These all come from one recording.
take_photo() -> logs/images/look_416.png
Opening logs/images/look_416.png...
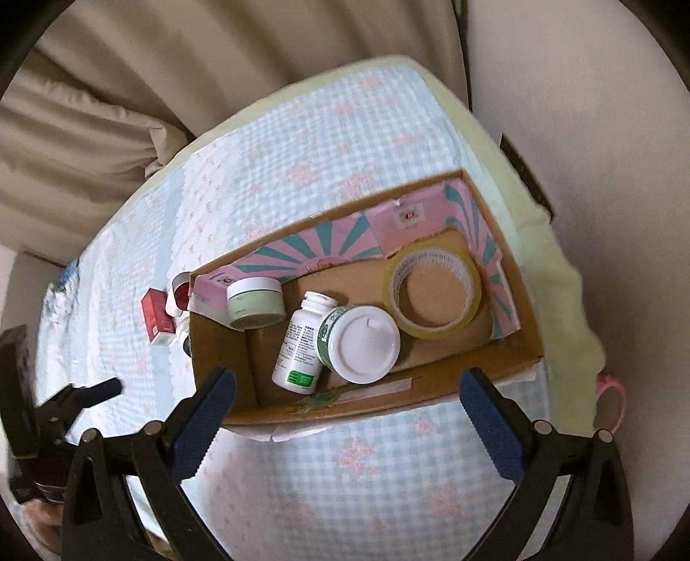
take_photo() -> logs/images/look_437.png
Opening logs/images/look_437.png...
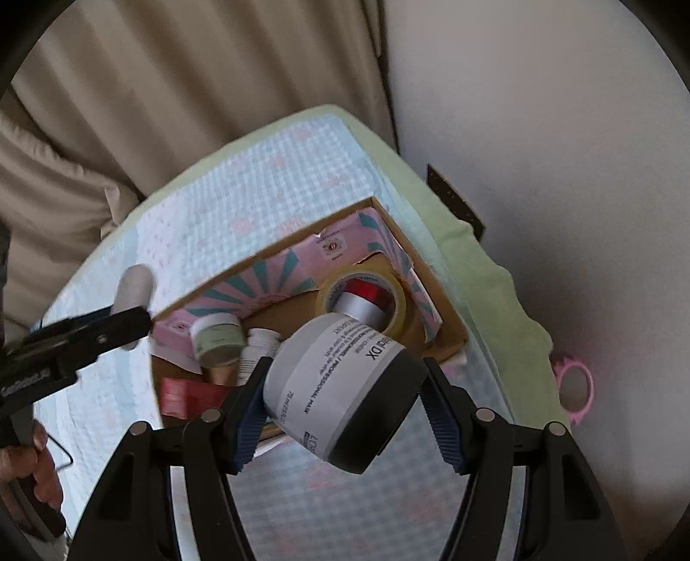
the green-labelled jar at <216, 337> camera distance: 0.279 m
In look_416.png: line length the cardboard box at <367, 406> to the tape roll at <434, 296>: 0.144 m
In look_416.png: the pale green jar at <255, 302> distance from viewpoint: 0.272 m
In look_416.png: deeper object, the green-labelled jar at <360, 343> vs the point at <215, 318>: the point at <215, 318>
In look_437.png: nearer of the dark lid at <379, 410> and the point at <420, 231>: the dark lid at <379, 410>
